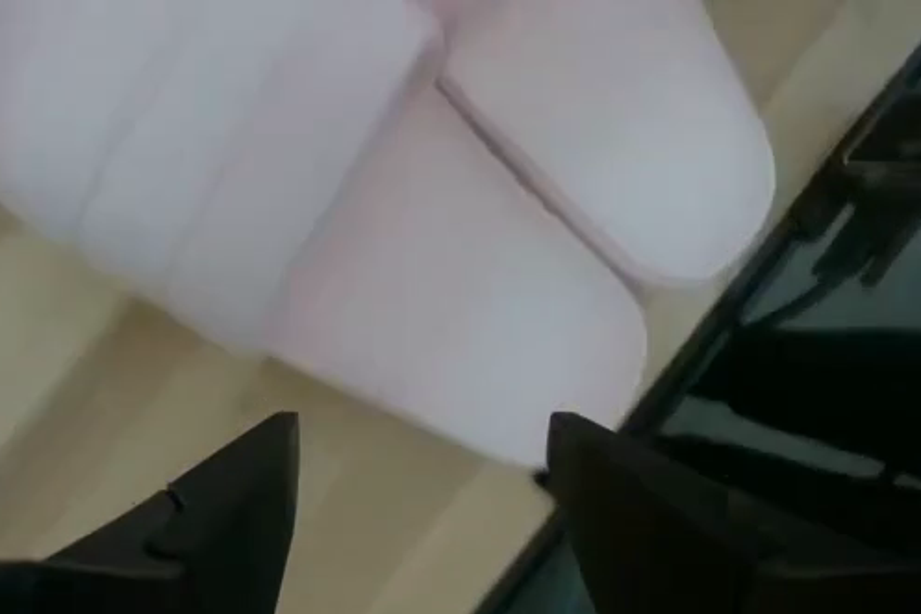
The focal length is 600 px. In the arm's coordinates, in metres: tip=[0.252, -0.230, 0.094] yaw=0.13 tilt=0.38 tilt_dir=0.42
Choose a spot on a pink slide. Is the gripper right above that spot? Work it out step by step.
Pink slide: at (230, 141)
Going straight down, the gripper lands at: (301, 329)
Gap right in the picture ≈ -0.027 m
Gap up in the picture ≈ 0.055 m
Picture right, in the arm's axes = (cos(yaw), sin(yaw)) = (cos(0.13), sin(0.13)) = (0.992, 0.130)
Picture up, in the arm's axes = (-sin(yaw), cos(yaw)) = (-0.130, 0.992)
Move = gap right · picture right + gap up · picture up = -0.027 · (0.992, 0.130) + 0.055 · (-0.130, 0.992) = (-0.034, 0.051) m
Target = tip + move = (0.252, -0.230) + (-0.034, 0.051) = (0.218, -0.179) m
Length of the move = √((-0.034)² + 0.051²) = 0.061 m
Lined up (within 0.02 m)? 0.061 ≥ 0.02, so no
